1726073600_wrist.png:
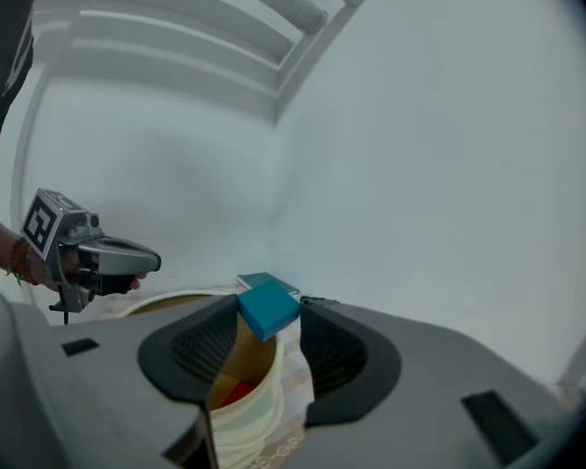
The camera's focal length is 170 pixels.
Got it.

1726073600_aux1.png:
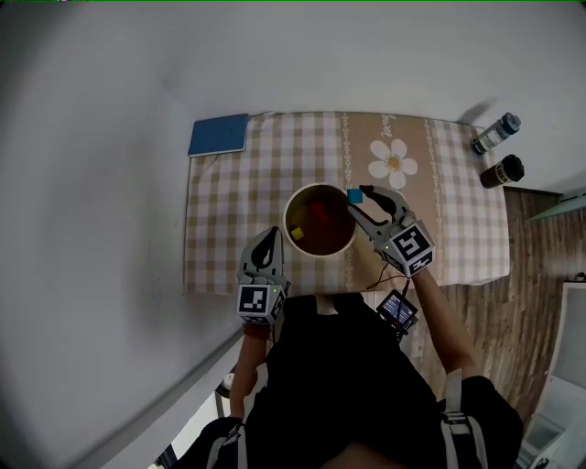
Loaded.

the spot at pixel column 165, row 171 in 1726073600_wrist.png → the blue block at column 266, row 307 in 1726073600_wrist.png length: 0.588 m.
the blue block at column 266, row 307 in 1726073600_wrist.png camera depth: 0.109 m.
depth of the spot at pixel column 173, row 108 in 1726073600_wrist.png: 0.411 m.
